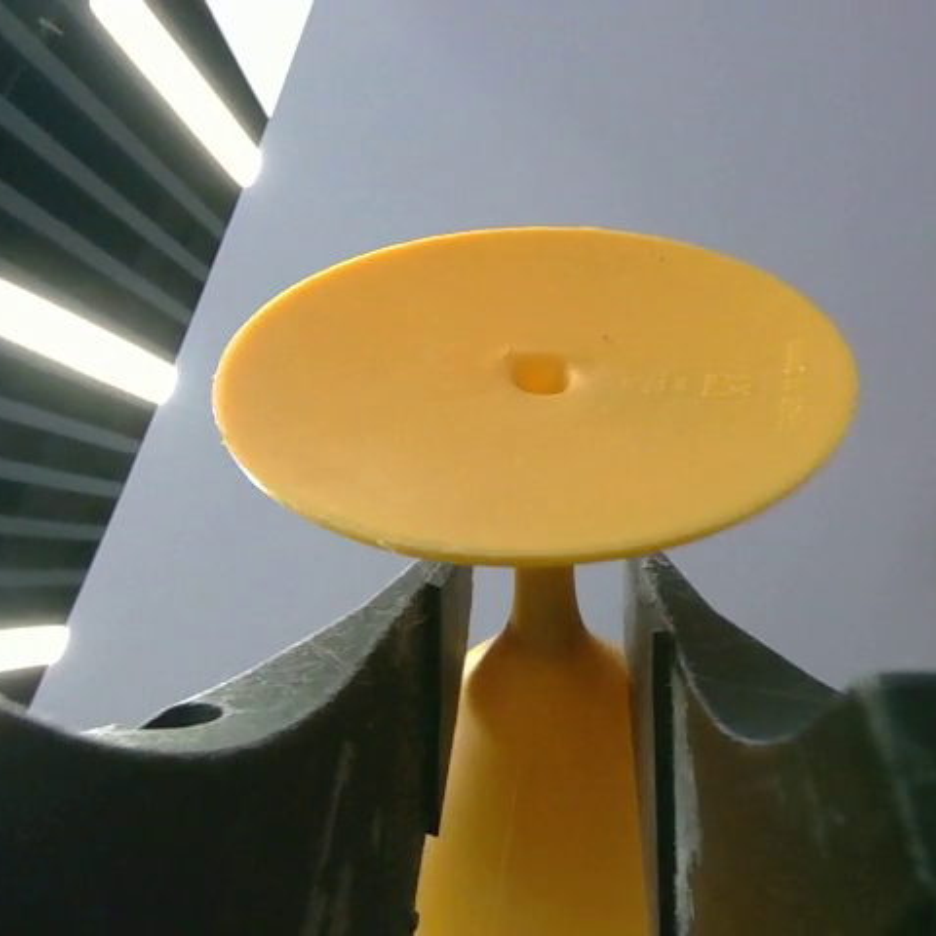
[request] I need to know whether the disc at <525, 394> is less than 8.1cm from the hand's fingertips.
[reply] Yes
